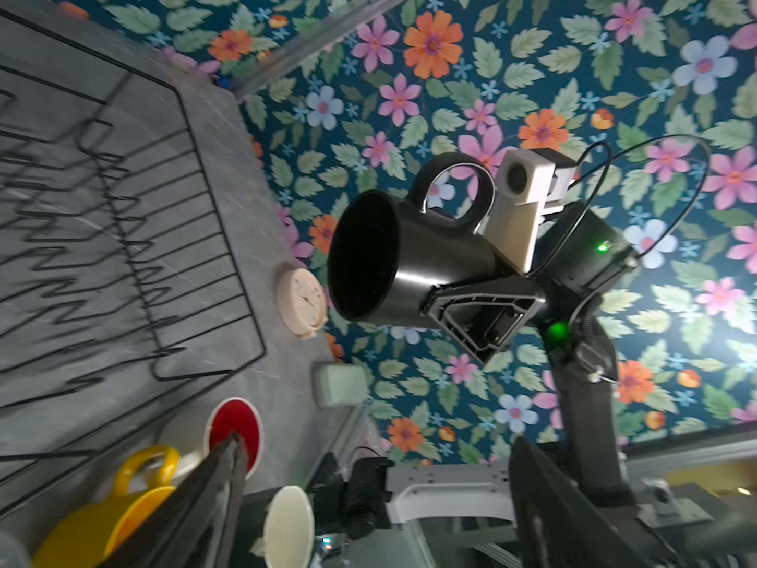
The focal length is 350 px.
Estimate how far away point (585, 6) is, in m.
0.640
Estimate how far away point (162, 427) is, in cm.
39.7
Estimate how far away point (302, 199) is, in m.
0.839
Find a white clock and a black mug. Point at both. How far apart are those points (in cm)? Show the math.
White clock: pixel (302, 308), depth ≈ 69.2 cm
Black mug: pixel (404, 249), depth ≈ 19.8 cm
Gap in the image plane ≈ 19.0 cm
Depth gap = 69.2 - 19.8 = 49.4 cm
Straight-line distance = √(gap in the image plane² + depth gap²) = √(19.0² + 49.4²) = 52.9 cm
